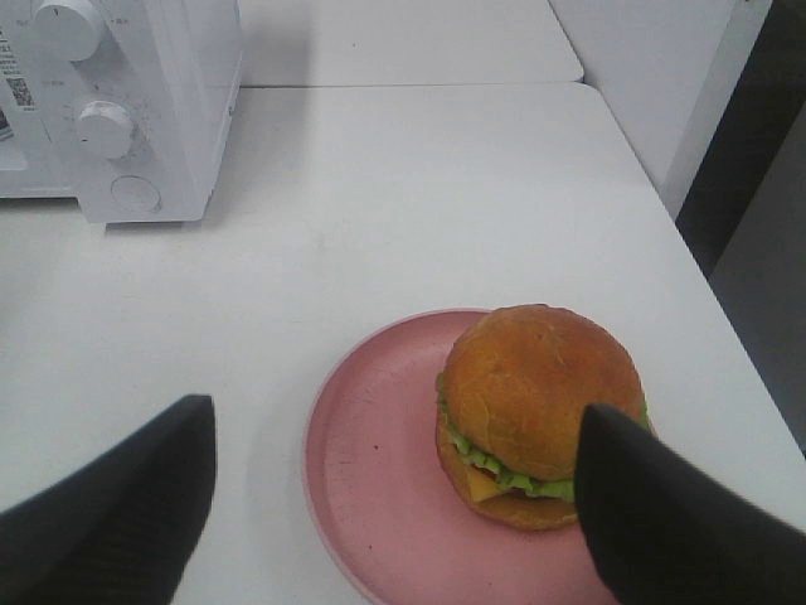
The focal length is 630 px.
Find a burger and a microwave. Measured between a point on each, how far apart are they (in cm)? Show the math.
Burger: pixel (540, 410), depth ≈ 30.0 cm
Microwave: pixel (150, 114), depth ≈ 44.0 cm
Difference across the image ≈ 29.9 cm
Depth difference = 44.0 - 30.0 = 14.0 cm
Total distance = √(difference across the image² + depth difference²) = √(29.9² + 14.0²) = 33.0 cm
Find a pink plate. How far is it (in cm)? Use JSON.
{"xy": [378, 480], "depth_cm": 36.8}
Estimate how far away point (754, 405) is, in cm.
41.9
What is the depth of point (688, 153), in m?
0.558
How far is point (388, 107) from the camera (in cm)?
66.2
